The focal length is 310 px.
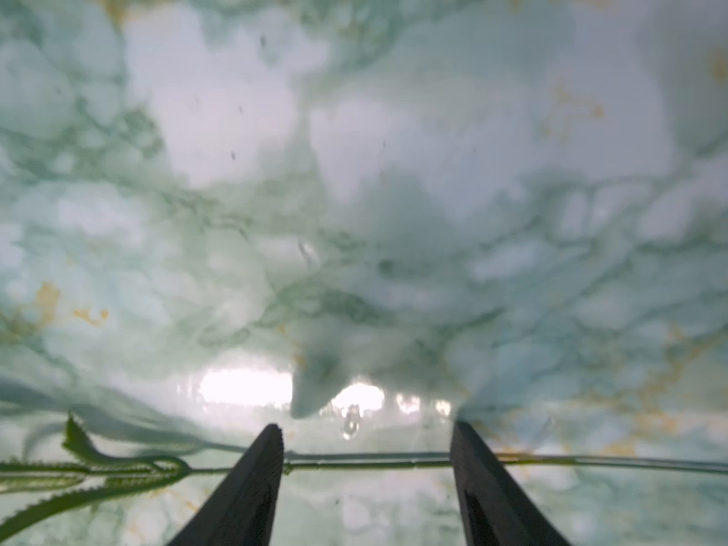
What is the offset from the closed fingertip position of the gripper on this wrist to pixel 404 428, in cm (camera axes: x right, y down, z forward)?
(1.4, -0.3, 0.2)

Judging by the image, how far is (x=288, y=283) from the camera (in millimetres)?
88

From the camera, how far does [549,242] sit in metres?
0.08

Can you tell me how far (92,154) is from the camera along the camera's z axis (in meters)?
0.08

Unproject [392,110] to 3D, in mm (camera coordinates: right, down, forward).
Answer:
(7, -37, 73)

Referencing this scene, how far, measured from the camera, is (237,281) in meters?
0.09

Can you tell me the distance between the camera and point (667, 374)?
8.4cm

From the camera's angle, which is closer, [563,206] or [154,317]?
[563,206]

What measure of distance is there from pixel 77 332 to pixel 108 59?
0.08 metres

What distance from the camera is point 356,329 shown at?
0.09 meters

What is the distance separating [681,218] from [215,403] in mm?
140

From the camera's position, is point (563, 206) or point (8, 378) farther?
point (8, 378)

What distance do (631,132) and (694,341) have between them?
0.178ft

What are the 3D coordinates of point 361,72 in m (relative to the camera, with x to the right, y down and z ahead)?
(-0.001, -0.044, 0.071)

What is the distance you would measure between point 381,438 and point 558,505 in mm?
59

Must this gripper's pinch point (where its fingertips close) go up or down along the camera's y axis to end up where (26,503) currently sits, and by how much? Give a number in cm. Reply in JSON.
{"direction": "down", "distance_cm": 4.0}

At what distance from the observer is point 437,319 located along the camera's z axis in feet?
0.28

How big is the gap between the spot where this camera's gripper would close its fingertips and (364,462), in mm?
12

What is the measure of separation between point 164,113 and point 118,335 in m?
0.07

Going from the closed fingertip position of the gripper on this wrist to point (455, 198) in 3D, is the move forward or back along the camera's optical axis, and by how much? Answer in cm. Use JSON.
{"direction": "back", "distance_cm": 1.9}

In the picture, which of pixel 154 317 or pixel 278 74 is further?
pixel 154 317

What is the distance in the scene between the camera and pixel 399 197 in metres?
0.08

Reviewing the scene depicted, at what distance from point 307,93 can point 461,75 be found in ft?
0.12

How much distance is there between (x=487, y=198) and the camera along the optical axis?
76 millimetres

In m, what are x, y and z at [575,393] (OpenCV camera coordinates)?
(0.060, 0.032, 0.088)
